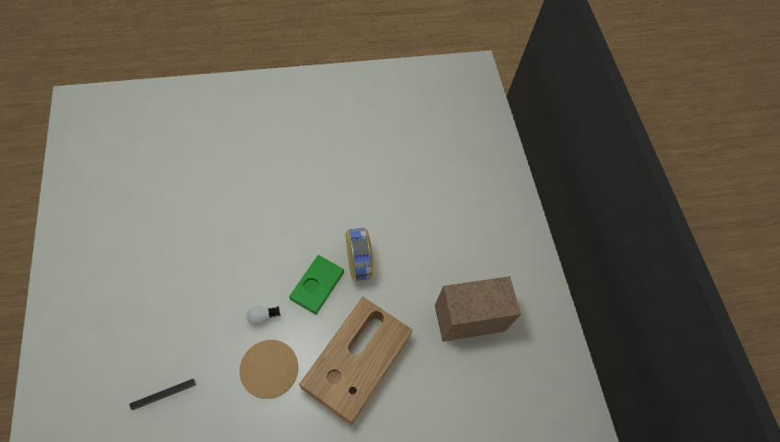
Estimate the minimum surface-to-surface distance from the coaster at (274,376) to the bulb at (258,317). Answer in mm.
25 millimeters

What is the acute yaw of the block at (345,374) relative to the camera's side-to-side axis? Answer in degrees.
56 degrees

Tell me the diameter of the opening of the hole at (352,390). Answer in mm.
12 millimeters

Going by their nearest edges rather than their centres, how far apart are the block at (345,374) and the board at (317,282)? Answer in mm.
51 millimeters

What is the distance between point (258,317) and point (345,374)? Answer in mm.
165 millimeters

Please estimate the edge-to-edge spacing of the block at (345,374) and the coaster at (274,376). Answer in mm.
14 millimeters

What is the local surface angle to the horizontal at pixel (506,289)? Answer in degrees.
0 degrees

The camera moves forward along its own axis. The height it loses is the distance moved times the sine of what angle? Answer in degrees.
63 degrees

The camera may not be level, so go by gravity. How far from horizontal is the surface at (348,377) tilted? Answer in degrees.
0 degrees

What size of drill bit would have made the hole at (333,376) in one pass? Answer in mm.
22 millimeters

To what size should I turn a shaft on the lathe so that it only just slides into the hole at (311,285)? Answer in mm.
26 millimeters

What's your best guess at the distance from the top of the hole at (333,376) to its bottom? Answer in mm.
12 millimeters

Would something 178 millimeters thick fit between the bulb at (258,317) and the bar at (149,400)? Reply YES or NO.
NO

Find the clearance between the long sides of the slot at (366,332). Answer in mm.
24 millimeters

